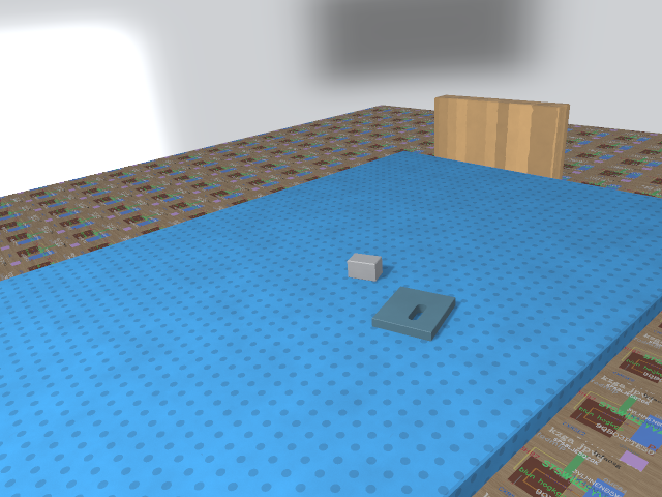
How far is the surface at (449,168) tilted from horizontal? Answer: 0 degrees
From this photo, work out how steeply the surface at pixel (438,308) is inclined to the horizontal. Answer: 0 degrees
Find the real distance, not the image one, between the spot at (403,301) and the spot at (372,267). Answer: 83 mm
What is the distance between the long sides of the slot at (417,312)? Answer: 12 mm
